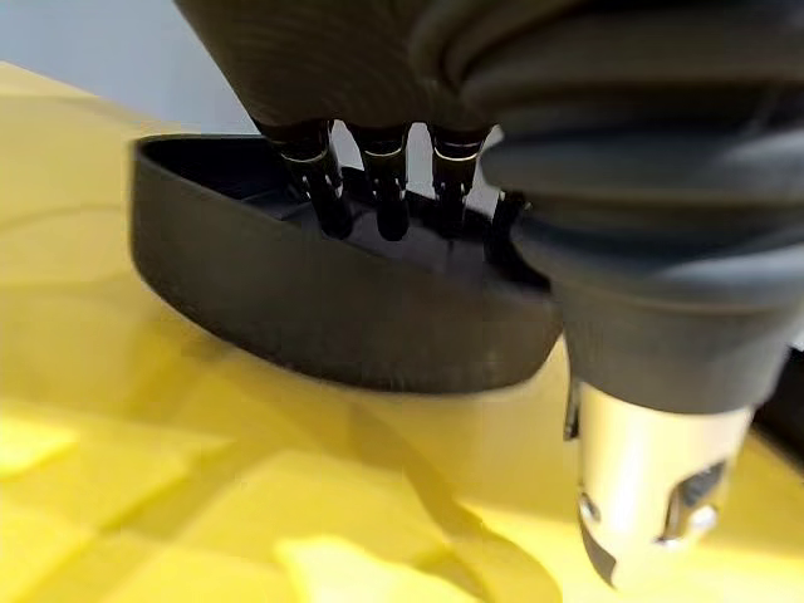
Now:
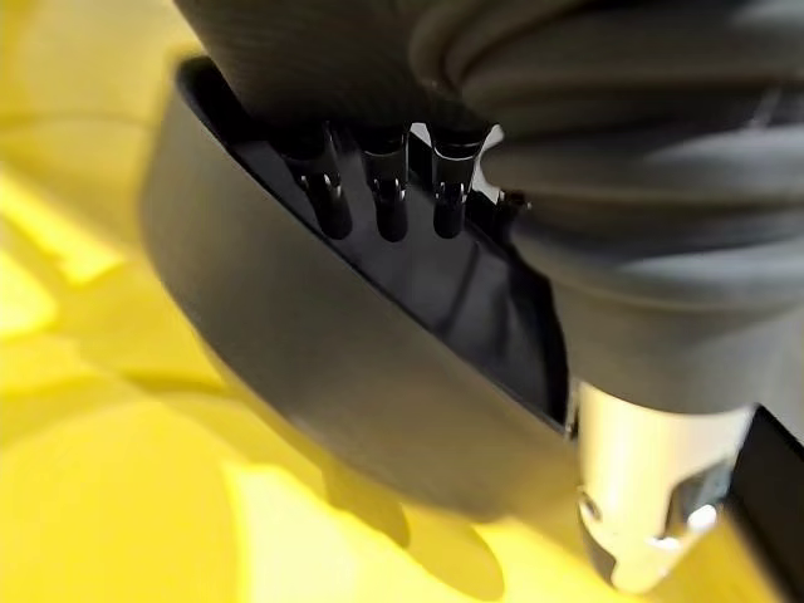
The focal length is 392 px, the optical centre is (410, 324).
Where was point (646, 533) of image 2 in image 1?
on the gripper
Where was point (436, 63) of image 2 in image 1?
on the gripper
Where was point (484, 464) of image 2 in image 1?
hidden
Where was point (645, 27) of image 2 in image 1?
on the gripper
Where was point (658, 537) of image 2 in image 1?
on the gripper
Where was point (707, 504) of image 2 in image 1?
on the gripper
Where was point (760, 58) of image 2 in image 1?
on the gripper
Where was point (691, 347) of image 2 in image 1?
on the gripper
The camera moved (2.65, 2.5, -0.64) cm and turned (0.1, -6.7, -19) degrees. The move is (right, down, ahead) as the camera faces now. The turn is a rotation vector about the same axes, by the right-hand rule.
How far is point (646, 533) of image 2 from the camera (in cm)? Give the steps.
Match in image 1: it moves with the camera, so can't triangulate
Estimated depth ≈ 7.2 cm
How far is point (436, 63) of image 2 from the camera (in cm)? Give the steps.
Match in image 1: it moves with the camera, so can't triangulate
Estimated depth ≈ 5.8 cm
